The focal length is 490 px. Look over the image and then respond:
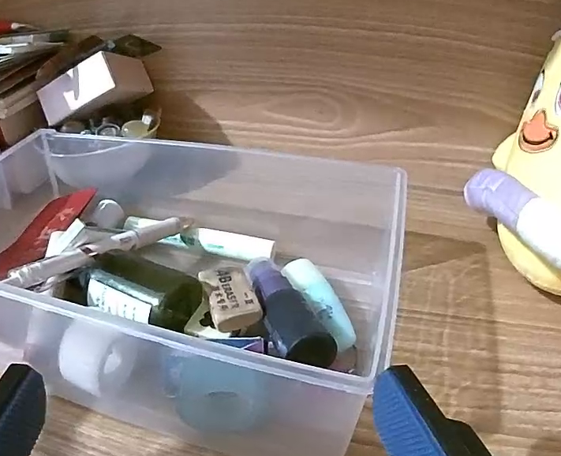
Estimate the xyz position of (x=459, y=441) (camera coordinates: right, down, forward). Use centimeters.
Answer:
(3.4, 3.8, 8.0)

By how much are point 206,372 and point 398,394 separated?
86mm

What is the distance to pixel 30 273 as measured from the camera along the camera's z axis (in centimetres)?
22.4

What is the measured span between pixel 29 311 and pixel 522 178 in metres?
0.270

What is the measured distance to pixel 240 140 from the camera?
427mm

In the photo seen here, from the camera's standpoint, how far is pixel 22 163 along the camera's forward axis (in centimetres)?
30.3

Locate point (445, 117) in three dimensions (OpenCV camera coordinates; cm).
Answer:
(13.6, -8.9, 37.6)

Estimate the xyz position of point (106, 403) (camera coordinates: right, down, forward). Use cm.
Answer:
(-7.9, 8.1, 20.4)

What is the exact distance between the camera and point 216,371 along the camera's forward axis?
16.2 centimetres

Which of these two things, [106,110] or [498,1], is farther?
[106,110]

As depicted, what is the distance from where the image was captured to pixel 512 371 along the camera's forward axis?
0.792 ft

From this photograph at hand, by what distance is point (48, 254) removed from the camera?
251mm

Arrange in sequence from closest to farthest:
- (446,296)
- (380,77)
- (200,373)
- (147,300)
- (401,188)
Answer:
(200,373) < (147,300) < (401,188) < (446,296) < (380,77)

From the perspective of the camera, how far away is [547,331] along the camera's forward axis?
26.7 centimetres

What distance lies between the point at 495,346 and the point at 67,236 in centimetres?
25.3

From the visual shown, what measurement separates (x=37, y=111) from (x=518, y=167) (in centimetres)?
37.1

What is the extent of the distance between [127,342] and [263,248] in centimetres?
14.9

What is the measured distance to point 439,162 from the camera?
0.397 meters

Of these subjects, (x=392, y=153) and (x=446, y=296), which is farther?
(x=392, y=153)

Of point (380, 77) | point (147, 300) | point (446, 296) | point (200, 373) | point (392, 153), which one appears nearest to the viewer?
point (200, 373)

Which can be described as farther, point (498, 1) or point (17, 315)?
point (498, 1)

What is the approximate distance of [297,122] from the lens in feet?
1.339

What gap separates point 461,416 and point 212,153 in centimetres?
20.7
